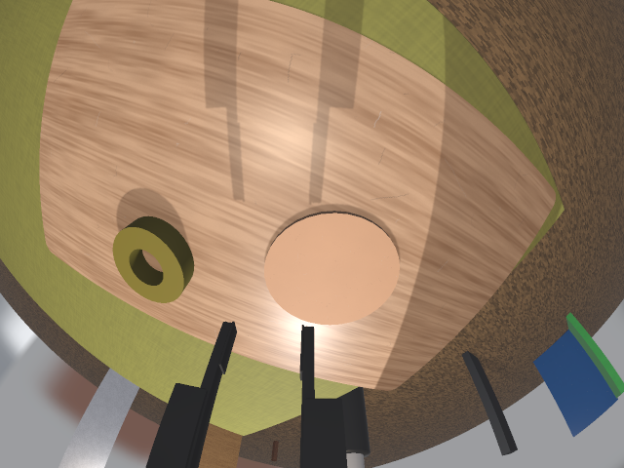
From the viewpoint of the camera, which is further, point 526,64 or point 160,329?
point 526,64

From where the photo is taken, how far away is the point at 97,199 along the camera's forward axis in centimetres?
15.3

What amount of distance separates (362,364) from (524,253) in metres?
0.18

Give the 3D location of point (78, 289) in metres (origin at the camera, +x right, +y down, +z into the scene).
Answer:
(-0.273, 0.064, 0.202)

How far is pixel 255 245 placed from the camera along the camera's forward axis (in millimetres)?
167

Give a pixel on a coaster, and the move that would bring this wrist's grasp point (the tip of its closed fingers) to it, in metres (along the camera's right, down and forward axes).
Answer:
(331, 267), offset (0.037, -0.030, 0.038)

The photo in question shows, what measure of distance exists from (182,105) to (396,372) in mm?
302

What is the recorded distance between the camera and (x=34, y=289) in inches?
8.56

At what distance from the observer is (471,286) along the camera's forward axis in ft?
0.59

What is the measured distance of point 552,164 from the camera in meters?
0.93

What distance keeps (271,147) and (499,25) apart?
1391 millimetres

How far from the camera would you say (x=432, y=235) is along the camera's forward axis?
16.1cm

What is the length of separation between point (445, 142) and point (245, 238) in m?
0.14

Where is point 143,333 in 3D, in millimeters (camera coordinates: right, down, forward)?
(-186, 111, 223)

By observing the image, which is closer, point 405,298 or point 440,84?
point 440,84

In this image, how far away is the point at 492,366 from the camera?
5.660 ft

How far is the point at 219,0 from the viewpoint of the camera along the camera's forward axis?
97mm

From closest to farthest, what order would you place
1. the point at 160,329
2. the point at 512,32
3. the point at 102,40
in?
the point at 102,40, the point at 160,329, the point at 512,32
